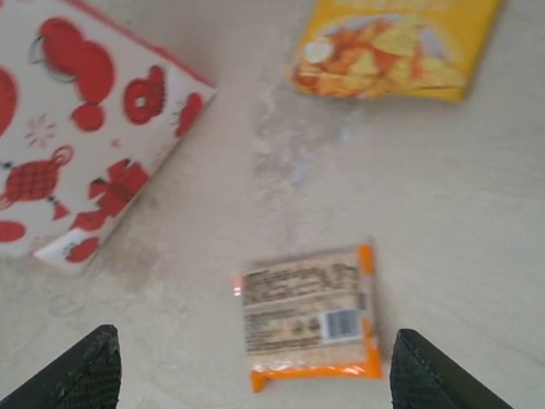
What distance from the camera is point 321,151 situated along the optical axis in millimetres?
342

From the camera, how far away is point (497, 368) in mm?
250

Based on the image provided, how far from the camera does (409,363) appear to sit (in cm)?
8.7

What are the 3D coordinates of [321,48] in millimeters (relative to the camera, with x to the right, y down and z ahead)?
(35, -112, 347)

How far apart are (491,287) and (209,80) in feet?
0.929

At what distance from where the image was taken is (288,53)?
15.24 inches

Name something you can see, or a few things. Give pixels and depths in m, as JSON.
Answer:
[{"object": "small orange packet", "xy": [312, 316], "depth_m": 0.292}]

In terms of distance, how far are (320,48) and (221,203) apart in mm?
136

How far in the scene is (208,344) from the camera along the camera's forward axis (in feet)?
1.132

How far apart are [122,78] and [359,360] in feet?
0.795

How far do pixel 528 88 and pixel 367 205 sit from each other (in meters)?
0.114

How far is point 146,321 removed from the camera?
1.251ft

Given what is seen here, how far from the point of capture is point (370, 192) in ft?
1.031

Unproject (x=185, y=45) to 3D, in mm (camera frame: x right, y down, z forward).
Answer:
(-83, -153, 460)

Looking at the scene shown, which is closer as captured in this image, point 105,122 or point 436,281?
point 436,281

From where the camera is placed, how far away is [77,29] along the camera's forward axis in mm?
305

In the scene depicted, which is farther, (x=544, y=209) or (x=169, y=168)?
(x=169, y=168)

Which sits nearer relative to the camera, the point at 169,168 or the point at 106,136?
the point at 106,136
